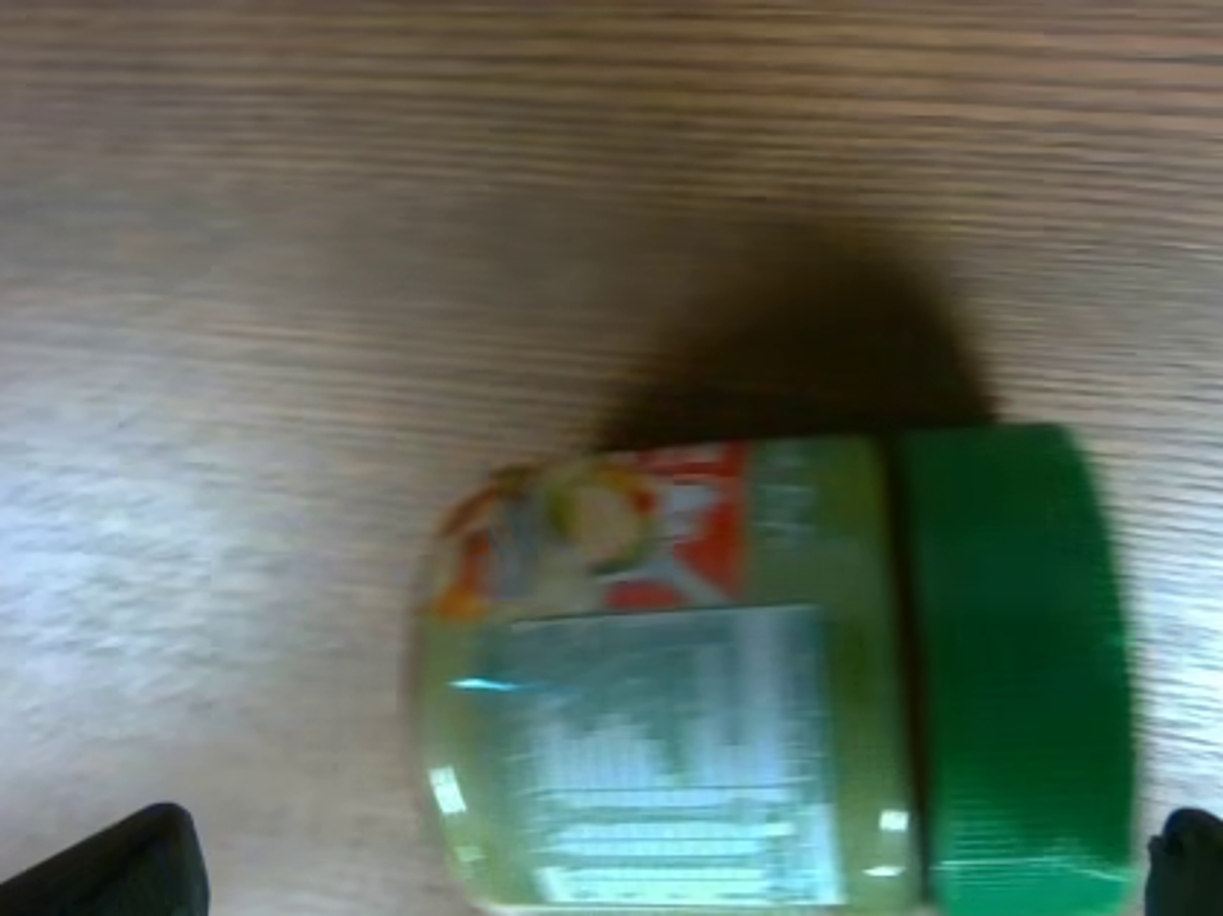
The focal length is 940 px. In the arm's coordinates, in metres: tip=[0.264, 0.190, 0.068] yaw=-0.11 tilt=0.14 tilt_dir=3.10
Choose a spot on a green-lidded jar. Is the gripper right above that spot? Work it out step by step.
Green-lidded jar: at (704, 605)
Where the gripper would land: (682, 770)
Gap right in the image ≈ 0.000 m
Gap up in the image ≈ 0.016 m
Image right, in the arm's axes = (cos(yaw), sin(yaw)) = (cos(-0.11), sin(-0.11)) = (0.994, -0.110)
Image up, in the arm's axes = (-sin(yaw), cos(yaw)) = (0.110, 0.994)
Move = gap right · image right + gap up · image up = 0.000 · (0.994, -0.110) + 0.016 · (0.110, 0.994) = (0.002, 0.016) m
New position = tip + move = (0.264, 0.190) + (0.002, 0.016) = (0.266, 0.206) m
Distance to move = √(0.002² + 0.016²) = 0.016 m
Lined up (within 0.02 m)? 0.016 < 0.02, so yes
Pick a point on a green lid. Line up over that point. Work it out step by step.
Green lid: at (1030, 796)
Where the gripper would land: (682, 770)
Gap right in the image ≈ 0.038 m
Gap up in the image ≈ 0.000 m
Image right, in the arm's axes = (cos(yaw), sin(yaw)) = (cos(-0.11), sin(-0.11)) = (0.994, -0.110)
Image up, in the arm's axes = (-sin(yaw), cos(yaw)) = (0.110, 0.994)
Move = gap right · image right + gap up · image up = 0.038 · (0.994, -0.110) + 0.000 · (0.110, 0.994) = (0.038, -0.004) m
New position = tip + move = (0.264, 0.190) + (0.038, -0.004) = (0.302, 0.186) m
Distance to move = √(0.038² + (-0.004)²) = 0.038 m
Already lined up (within 0.02 m)? 0.038 ≥ 0.02, so no
